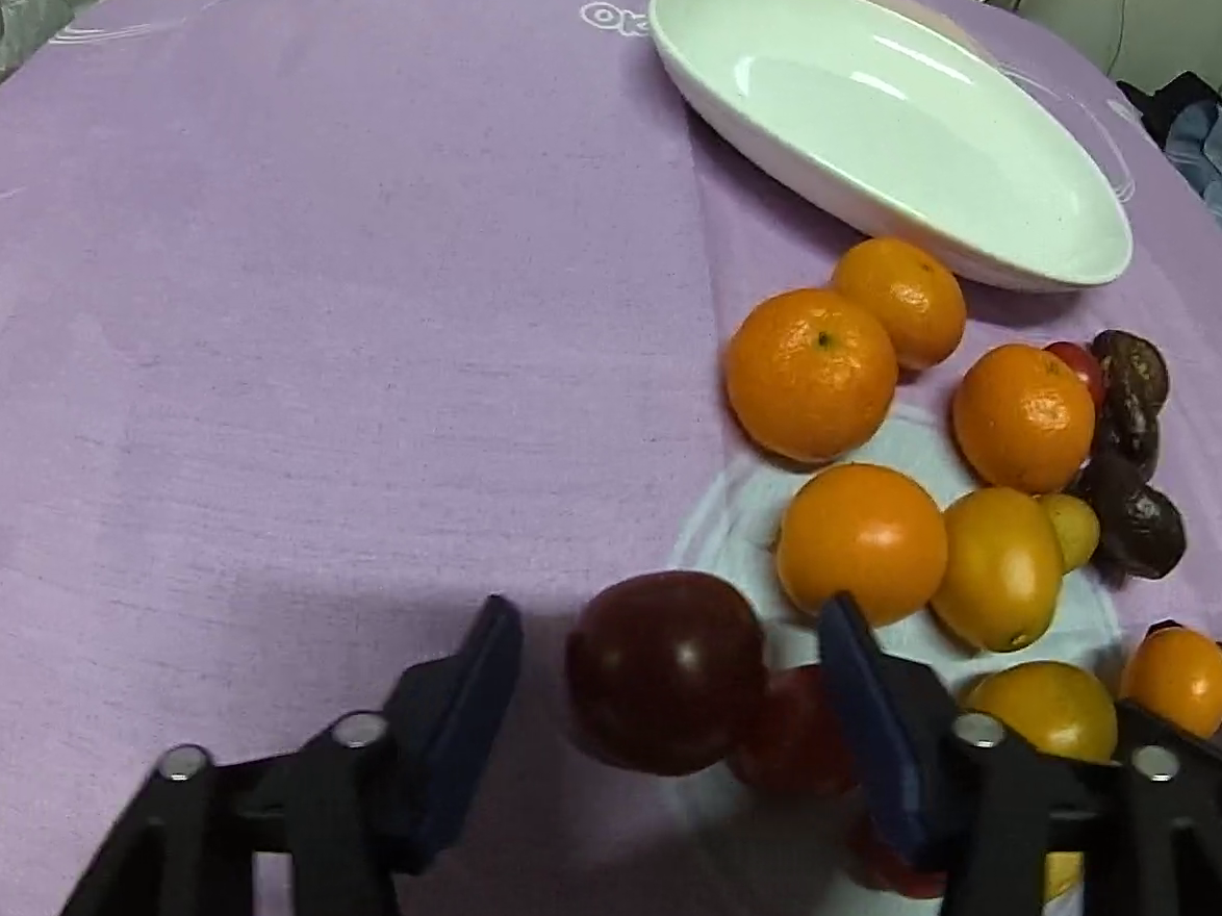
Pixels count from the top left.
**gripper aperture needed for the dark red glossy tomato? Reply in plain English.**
Close to 3.5 cm.

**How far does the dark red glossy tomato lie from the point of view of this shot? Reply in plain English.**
Somewhere near 9.9 cm.

